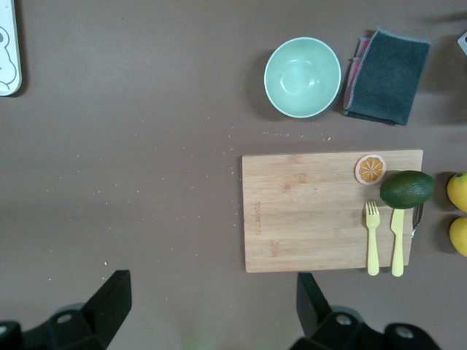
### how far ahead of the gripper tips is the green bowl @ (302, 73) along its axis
0.335 meters.

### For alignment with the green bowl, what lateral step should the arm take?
Right: 0.127 meters.

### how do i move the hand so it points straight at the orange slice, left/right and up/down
Right: 0.258 meters; up: 0.035 meters.

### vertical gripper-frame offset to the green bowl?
Up: 0.196 meters.

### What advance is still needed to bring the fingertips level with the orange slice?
0.349 meters.

